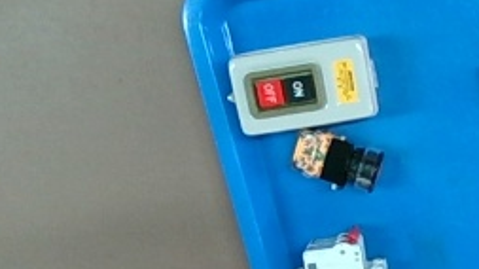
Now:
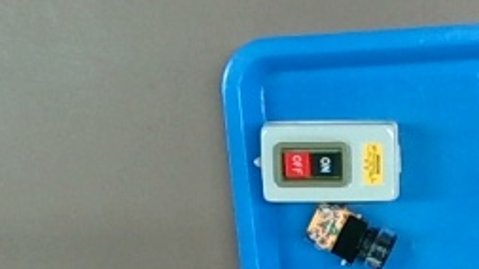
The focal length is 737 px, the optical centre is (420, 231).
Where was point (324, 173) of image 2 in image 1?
[298, 98]
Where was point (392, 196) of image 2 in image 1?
[372, 112]
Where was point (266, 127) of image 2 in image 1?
[233, 60]
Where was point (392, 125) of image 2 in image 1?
[360, 39]
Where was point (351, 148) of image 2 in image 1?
[321, 68]
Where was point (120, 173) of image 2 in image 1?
[100, 130]
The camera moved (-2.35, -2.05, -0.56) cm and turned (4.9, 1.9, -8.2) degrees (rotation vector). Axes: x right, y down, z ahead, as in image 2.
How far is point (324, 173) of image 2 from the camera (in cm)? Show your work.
In image 1: (298, 98)
Lens distortion: small
With the camera's turn undone = (298, 98) rotated by (-4.9, -1.9, 8.2) degrees = (290, 144)
Parallax in x = 290 - 324 = -34 px
Pixels from centre = 290 - 420 = -130 px
Depth = (focal length * move right - pixels from centre * move ahead) / parallax = (737 * (-2.35) - (-130) * (-0.56)) / (-34) = (-1731.95 - 72.8) / (-34) = -1804.75 / (-34) = 53.1 cm
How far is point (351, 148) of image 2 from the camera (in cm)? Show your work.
In image 1: (321, 68)
Lens distortion: small
With the camera's turn undone = (321, 68) rotated by (-4.9, -1.9, 8.2) degrees = (317, 118)
Parallax in x = 317 - 351 = -34 px
Pixels from centre = 317 - 420 = -103 px
Depth = (focal length * move right - pixels from centre * move ahead) / parallax = (737 * (-2.35) - (-103) * (-0.56)) / (-34) = (-1731.95 - 57.68) / (-34) = -1789.63 / (-34) = 52.6 cm
